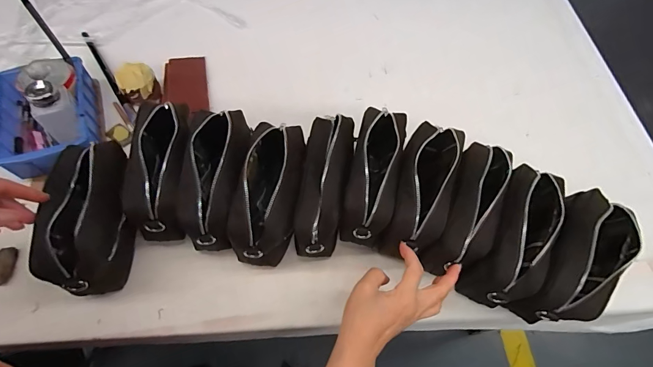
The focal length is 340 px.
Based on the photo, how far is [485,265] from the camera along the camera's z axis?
43.0 cm

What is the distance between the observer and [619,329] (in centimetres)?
57.0

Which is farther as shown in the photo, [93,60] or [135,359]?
[135,359]

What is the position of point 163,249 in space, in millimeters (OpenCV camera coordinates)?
(-239, 96, 503)

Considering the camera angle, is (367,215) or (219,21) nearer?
(367,215)

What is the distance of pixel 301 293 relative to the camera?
48.2 centimetres

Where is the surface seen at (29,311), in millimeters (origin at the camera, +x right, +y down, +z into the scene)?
(-394, 169, 454)

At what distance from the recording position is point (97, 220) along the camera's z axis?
0.433 meters

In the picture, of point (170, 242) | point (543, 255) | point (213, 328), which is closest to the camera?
point (543, 255)

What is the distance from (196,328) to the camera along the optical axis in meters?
0.454

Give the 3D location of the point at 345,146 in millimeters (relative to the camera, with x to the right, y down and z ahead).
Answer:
(27, -51, 475)

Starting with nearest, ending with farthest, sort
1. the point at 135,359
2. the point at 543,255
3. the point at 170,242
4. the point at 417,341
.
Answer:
the point at 543,255
the point at 170,242
the point at 135,359
the point at 417,341

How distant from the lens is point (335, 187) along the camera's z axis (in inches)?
17.66

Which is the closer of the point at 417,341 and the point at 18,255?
the point at 18,255

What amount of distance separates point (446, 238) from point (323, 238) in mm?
155

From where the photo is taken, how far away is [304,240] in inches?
17.25

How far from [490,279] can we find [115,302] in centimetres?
49.5

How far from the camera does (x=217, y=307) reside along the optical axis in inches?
18.39

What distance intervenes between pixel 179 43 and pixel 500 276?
72.5 centimetres

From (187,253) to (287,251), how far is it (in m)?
0.146

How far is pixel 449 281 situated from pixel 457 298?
0.356 feet

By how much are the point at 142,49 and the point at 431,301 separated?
71.9 centimetres

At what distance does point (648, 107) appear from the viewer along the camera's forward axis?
1920mm
